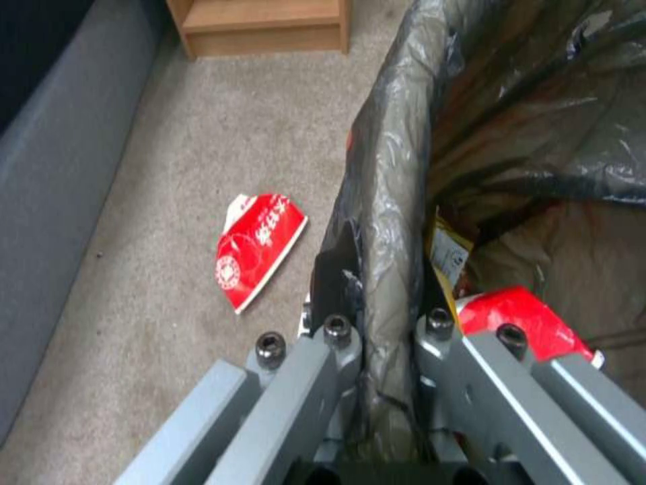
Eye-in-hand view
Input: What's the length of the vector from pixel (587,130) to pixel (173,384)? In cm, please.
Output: 53.3 cm
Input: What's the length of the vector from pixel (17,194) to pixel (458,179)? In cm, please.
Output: 59.6 cm
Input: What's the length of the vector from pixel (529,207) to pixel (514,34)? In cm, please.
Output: 14.1 cm
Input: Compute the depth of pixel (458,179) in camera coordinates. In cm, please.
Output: 23.9 cm
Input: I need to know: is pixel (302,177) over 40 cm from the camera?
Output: yep
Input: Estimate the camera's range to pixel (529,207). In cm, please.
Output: 26.8 cm
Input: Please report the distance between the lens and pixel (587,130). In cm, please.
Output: 20.4 cm
